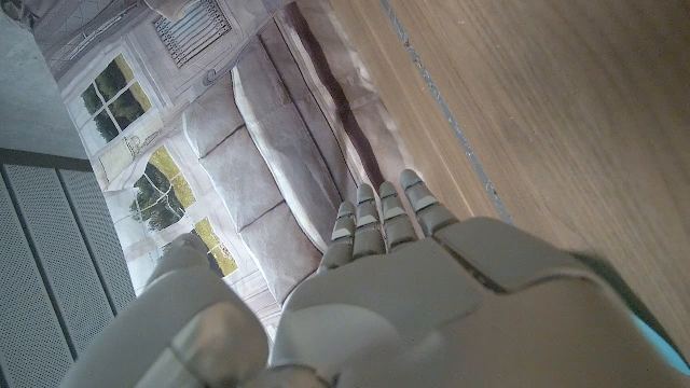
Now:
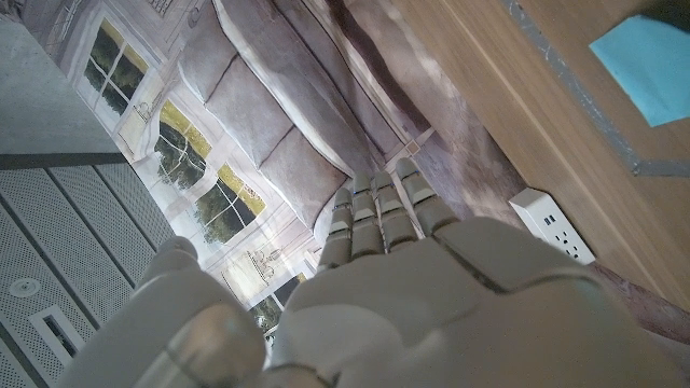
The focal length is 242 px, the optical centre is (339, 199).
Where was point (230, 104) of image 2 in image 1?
[225, 164]
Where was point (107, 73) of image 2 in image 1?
[106, 101]
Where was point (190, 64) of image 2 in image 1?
[195, 120]
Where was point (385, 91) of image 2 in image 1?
[374, 187]
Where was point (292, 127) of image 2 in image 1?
[282, 202]
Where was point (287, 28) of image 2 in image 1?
[295, 114]
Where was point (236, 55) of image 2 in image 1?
[242, 125]
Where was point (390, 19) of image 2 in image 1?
[387, 129]
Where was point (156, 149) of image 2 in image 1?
[136, 185]
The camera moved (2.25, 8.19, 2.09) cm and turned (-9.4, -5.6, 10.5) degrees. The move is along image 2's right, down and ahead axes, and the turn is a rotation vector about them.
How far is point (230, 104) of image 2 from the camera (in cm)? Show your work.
In image 1: (225, 164)
Lens distortion: small, but non-square pixels can throw off triangulation
Depth ≈ 56.9 cm
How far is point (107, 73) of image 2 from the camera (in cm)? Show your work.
In image 1: (106, 101)
Lens distortion: small, but non-square pixels can throw off triangulation
Depth ≈ 71.3 cm
